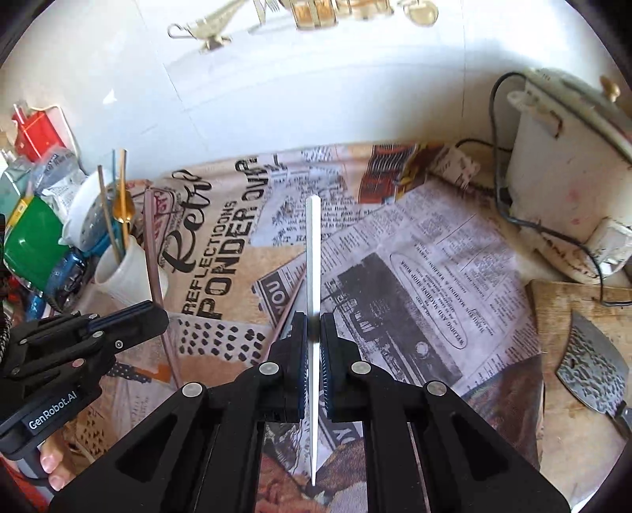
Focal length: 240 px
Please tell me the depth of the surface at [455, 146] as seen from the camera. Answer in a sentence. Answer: The distance between the lens and the surface at [455, 146] is 11.6 inches.
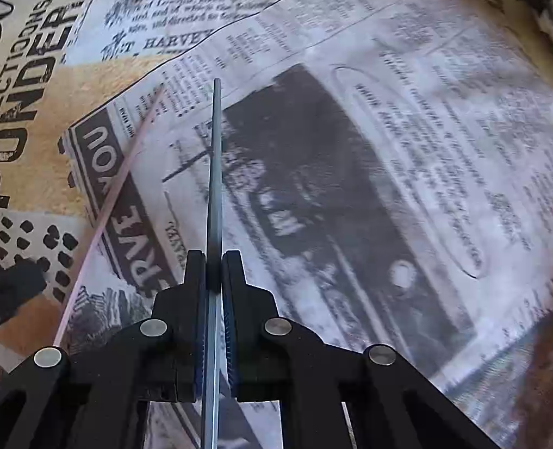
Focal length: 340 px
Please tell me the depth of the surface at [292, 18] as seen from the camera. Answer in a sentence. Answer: The distance between the lens and the surface at [292, 18] is 7.3 inches.
